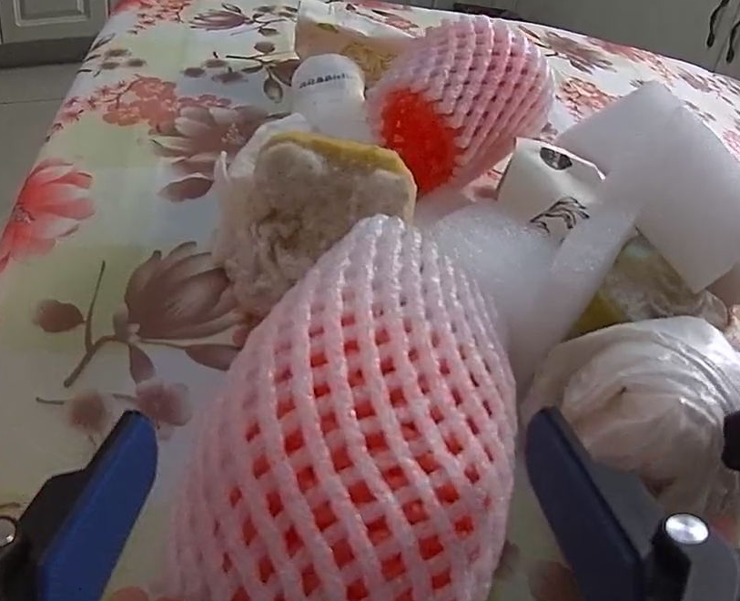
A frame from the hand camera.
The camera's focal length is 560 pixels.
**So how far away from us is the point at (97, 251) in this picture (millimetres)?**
217

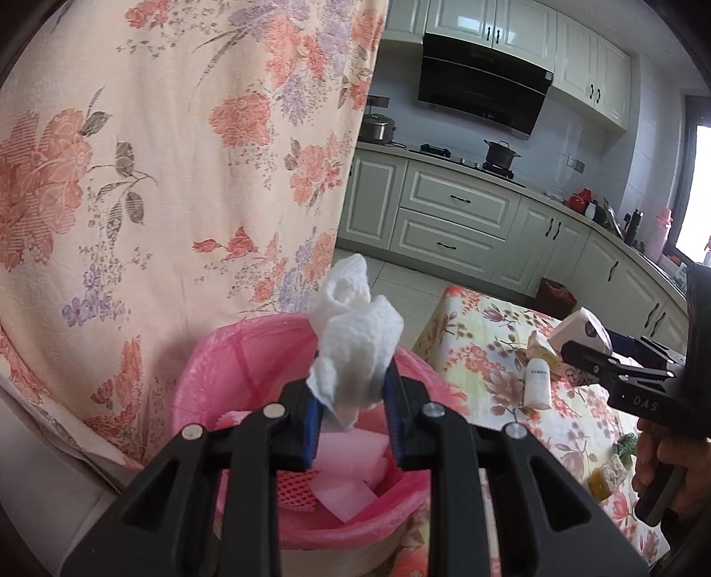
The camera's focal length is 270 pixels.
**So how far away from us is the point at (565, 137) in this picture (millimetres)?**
1432

